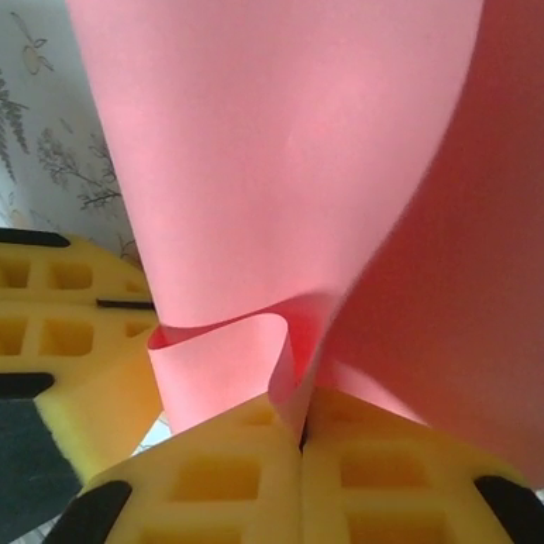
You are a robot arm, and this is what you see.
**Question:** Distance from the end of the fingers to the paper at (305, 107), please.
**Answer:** 5.1 centimeters

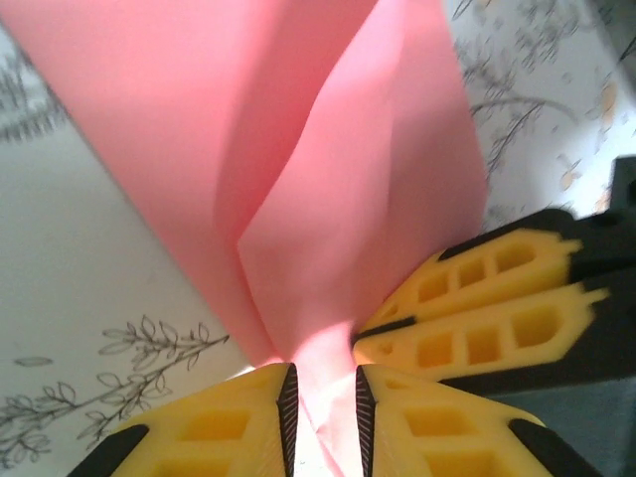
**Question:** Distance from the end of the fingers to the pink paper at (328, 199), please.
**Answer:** 4.5 centimeters

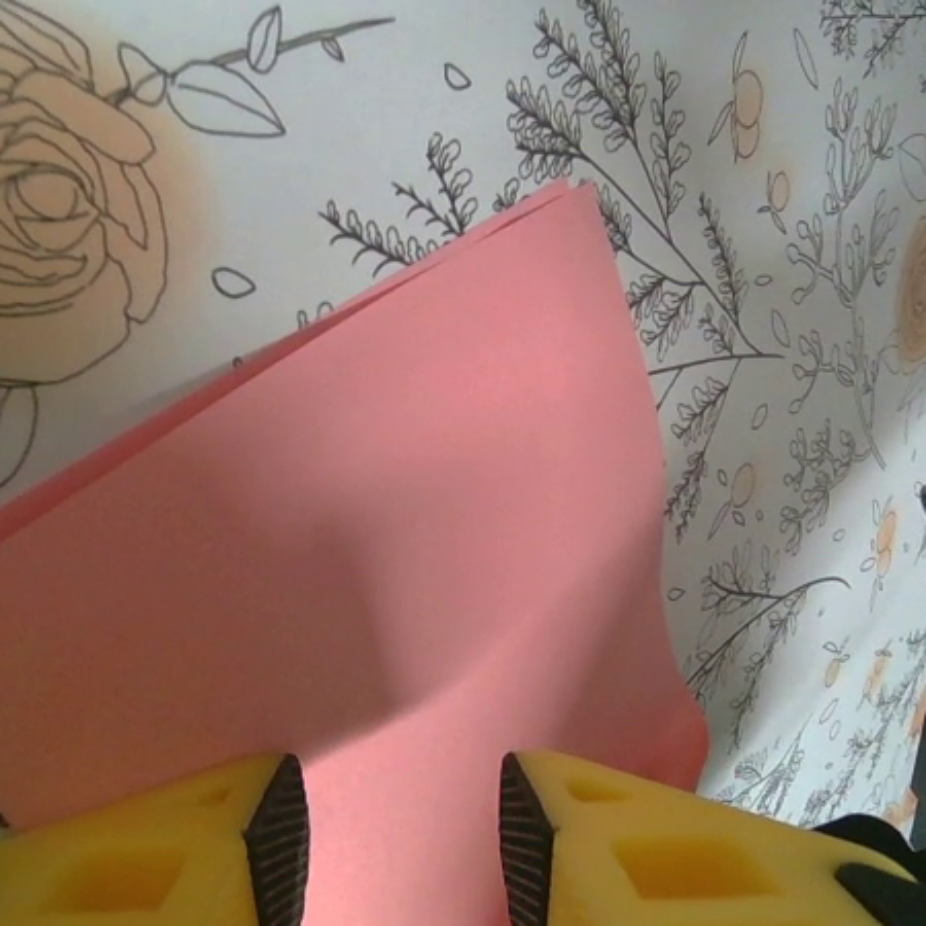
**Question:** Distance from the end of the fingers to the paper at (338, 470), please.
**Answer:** 3.8 centimeters

